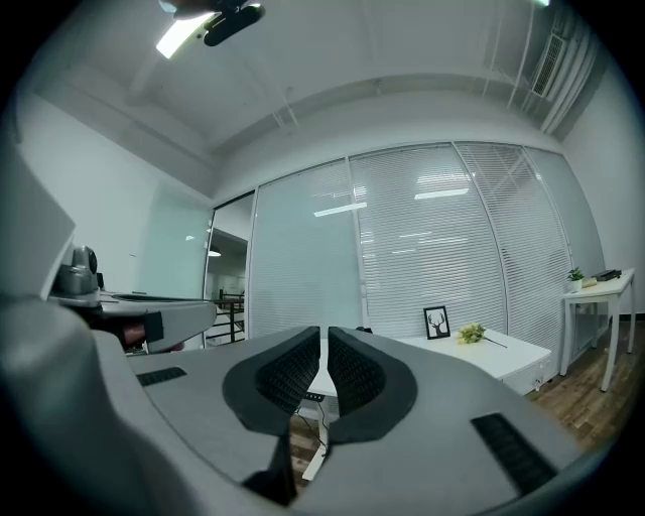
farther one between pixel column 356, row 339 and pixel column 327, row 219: Pixel column 327, row 219
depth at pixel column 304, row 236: 5 feet
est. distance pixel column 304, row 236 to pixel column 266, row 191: 3 feet
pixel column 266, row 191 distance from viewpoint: 6 feet
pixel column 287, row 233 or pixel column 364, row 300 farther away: Pixel column 287, row 233
